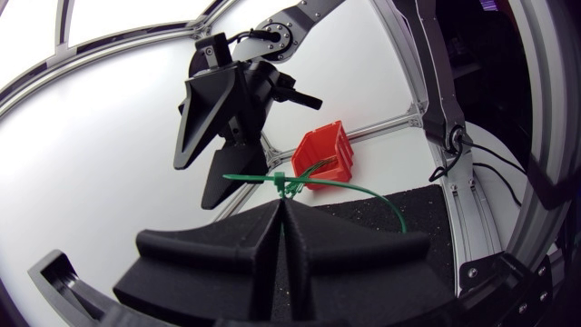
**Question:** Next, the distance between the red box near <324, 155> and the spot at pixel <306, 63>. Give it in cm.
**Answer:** 36.2

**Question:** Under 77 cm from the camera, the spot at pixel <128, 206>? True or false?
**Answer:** True

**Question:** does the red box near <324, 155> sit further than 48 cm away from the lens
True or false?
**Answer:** True

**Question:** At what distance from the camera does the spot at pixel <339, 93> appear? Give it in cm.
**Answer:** 74.7

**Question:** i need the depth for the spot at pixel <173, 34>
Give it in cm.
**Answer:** 69.2

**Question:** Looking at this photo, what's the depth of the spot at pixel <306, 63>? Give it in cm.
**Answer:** 74.3

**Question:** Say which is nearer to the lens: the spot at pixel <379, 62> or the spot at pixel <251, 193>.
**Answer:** spot at pixel <379, 62>

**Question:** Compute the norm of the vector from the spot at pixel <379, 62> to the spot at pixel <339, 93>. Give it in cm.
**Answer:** 20.0

